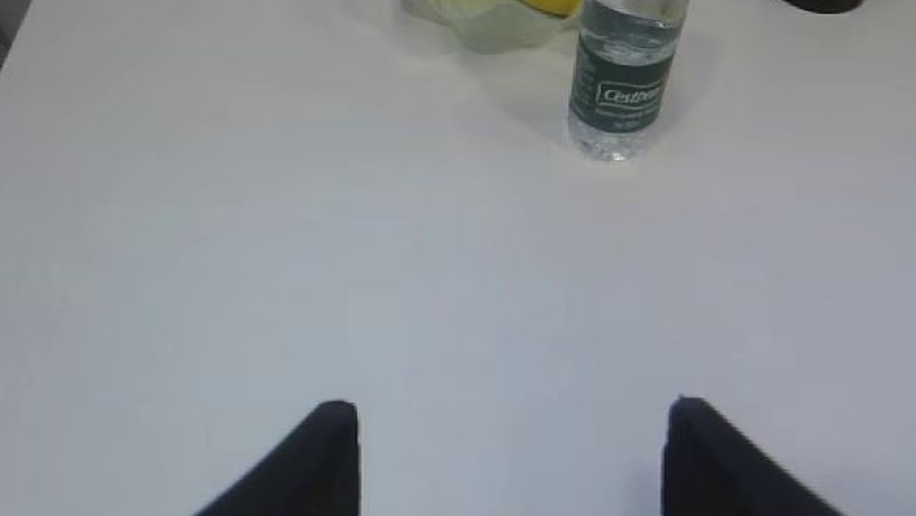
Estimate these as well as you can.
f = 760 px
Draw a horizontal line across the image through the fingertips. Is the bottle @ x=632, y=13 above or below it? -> In the image, the bottle @ x=632, y=13 is above the fingertips.
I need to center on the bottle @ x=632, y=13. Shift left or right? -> It's right for the bottle @ x=632, y=13.
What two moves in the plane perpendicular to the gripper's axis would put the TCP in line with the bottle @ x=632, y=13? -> It's 71 millimetres right and 44 millimetres up in the gripper's frame.
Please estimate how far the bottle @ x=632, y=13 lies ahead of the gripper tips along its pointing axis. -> Still 345 millimetres.
